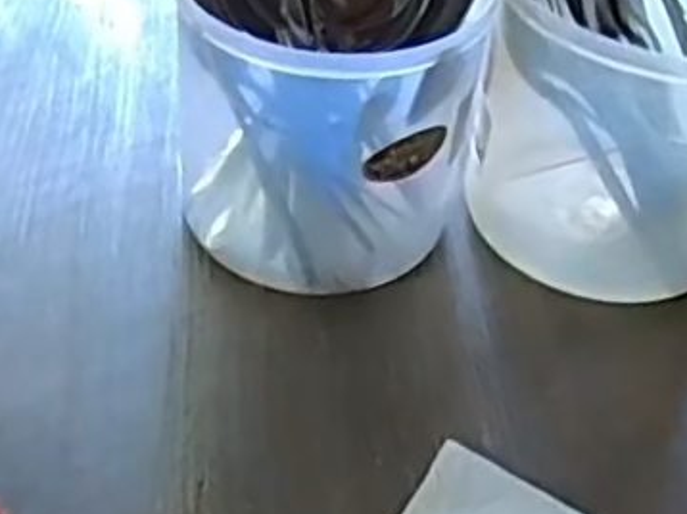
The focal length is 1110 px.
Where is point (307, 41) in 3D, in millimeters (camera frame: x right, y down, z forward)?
(-16, -97, 495)

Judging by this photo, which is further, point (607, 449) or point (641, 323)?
point (641, 323)

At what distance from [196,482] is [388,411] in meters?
0.089

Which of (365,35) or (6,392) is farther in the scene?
(365,35)

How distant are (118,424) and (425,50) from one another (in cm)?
19.9

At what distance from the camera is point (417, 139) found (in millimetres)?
471

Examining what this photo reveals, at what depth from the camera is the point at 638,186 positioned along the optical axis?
20.83 inches

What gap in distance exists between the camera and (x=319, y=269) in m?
0.516

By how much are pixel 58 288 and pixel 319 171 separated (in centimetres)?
13.6

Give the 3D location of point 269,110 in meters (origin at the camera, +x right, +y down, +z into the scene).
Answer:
(-0.035, -0.069, 0.514)

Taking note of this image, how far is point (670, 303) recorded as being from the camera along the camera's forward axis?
21.13 inches

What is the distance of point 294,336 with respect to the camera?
1.665 feet

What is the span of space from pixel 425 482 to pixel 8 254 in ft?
0.756

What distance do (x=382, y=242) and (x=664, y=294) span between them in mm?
132

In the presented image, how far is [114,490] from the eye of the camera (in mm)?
436

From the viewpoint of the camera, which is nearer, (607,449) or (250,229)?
(607,449)

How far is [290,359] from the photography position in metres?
0.497

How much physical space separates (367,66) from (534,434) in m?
0.169

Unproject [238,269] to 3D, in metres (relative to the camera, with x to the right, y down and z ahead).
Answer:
(-0.050, 0.006, 0.529)

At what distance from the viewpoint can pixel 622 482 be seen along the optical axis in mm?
463

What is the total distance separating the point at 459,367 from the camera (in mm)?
499
